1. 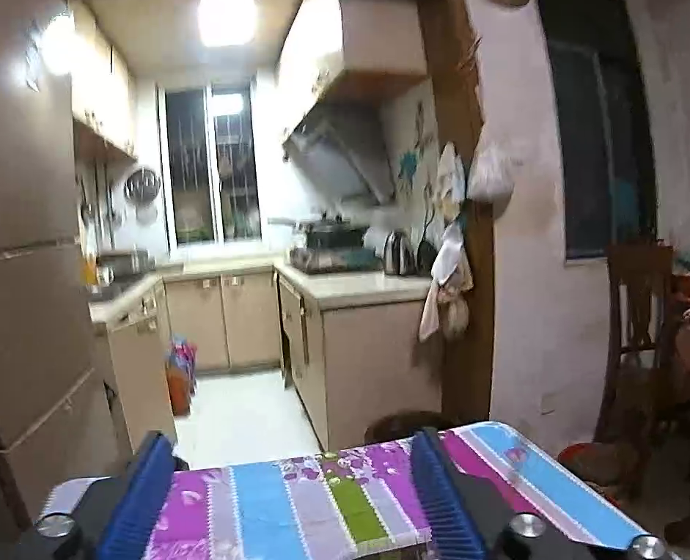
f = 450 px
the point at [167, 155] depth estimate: 328 centimetres
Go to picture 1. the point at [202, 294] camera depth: 298 centimetres
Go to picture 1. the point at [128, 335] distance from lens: 163 centimetres
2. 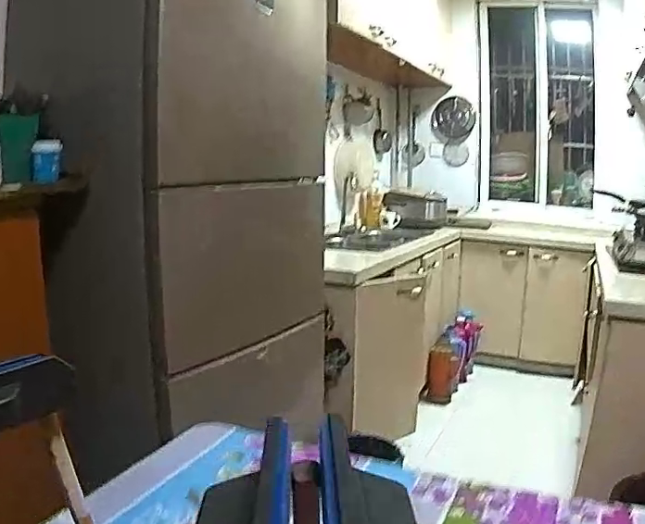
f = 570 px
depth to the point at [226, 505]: 9 centimetres
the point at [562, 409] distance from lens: 257 centimetres
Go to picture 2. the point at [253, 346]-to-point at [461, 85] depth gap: 221 centimetres
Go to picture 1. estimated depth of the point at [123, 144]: 258 centimetres
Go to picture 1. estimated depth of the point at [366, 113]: 228 centimetres
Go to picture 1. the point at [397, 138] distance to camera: 218 centimetres
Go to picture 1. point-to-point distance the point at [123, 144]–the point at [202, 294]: 116 centimetres
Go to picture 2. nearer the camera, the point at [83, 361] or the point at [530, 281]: The point at [83, 361]
